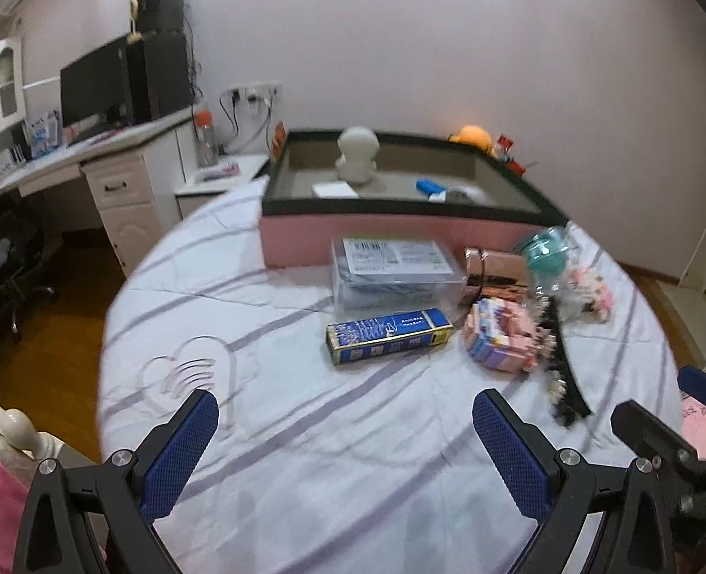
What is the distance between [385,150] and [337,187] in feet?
0.51

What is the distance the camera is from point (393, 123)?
1215 millimetres

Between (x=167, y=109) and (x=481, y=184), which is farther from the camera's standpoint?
(x=167, y=109)

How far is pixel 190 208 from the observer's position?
1059mm

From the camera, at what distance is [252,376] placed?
0.534 feet

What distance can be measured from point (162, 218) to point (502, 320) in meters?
1.14

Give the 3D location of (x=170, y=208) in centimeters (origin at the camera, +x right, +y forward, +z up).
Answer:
(-69.0, 100.2, 30.7)

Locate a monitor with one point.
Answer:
(94, 93)

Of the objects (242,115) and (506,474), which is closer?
(506,474)

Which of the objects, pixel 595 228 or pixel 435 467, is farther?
pixel 595 228

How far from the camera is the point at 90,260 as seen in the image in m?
1.36

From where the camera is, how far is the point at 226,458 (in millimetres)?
125

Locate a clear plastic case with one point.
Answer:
(393, 268)

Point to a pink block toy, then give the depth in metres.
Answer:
(500,335), 0.175 metres

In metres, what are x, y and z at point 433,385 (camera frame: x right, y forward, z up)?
(0.047, 0.168, -0.056)

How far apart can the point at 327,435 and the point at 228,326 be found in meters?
0.10

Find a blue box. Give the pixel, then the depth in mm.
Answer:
(389, 334), 180 mm

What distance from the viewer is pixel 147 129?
754 millimetres

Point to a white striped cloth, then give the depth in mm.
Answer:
(350, 473), 126 mm

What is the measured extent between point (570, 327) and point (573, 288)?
41 mm

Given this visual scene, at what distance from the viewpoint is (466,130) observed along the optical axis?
3.537 ft

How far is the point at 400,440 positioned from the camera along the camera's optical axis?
0.14 metres
